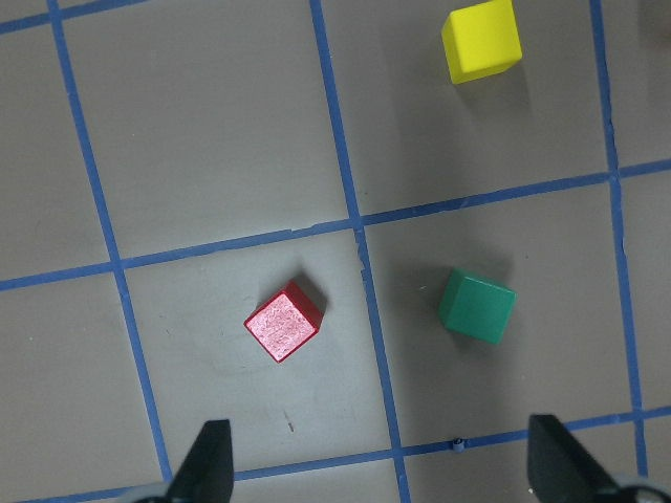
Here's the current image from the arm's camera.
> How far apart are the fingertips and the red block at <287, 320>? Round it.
About 27 centimeters.
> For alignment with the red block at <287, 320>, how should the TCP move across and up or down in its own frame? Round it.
Left by 6 centimeters / down by 3 centimeters.
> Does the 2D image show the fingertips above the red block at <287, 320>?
No.
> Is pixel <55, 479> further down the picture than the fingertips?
Yes.
